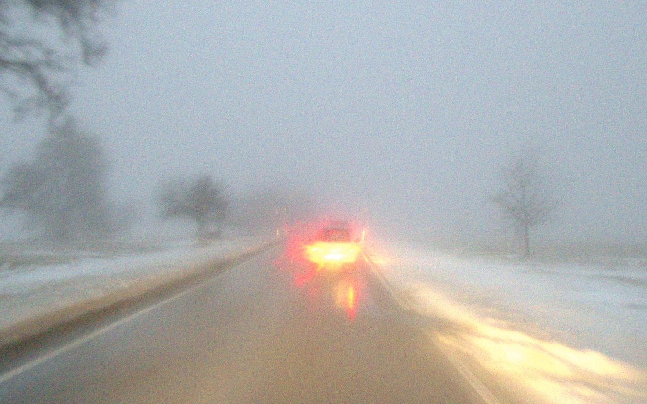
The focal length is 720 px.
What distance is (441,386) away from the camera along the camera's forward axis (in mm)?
6862

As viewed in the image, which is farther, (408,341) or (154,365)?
(408,341)

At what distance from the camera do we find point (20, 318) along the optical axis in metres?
10.6

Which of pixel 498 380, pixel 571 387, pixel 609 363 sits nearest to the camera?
pixel 571 387

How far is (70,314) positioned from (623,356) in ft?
27.8

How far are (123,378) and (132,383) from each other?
228 millimetres

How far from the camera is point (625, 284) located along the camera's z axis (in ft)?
72.2

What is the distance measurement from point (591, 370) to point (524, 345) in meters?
1.11

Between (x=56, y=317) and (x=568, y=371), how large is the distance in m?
7.88

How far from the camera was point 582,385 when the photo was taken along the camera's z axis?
21.3 feet

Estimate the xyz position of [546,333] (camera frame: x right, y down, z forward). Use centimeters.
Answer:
(282, 158, 906)

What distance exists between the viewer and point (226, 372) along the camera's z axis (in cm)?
743

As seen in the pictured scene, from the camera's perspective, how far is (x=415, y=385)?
274 inches

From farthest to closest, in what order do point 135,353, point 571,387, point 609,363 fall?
point 135,353, point 609,363, point 571,387

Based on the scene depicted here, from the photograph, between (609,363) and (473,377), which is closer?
(473,377)

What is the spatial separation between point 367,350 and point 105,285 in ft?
31.7

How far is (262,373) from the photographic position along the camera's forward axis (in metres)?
7.53

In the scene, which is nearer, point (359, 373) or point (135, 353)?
point (359, 373)

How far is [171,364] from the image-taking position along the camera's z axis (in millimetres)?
7734

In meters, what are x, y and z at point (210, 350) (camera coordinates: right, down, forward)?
(-1.36, 1.71, 8.73)

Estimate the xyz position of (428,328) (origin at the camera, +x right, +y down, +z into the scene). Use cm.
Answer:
(155, 178, 1058)

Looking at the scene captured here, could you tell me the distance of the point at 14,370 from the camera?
7525mm

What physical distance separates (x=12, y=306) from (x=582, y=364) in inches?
363
